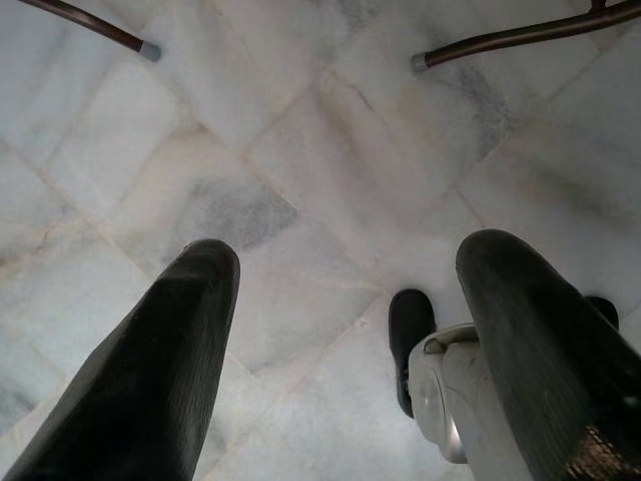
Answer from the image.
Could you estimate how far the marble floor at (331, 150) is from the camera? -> Roughly 65.4 centimeters
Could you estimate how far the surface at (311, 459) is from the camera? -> Roughly 65.0 centimeters
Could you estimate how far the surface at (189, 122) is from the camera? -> Roughly 67.4 centimeters
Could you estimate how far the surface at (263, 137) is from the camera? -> Roughly 66.3 centimeters
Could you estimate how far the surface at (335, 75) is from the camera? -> Roughly 65.7 centimeters
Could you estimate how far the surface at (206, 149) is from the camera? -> Roughly 67.1 centimeters
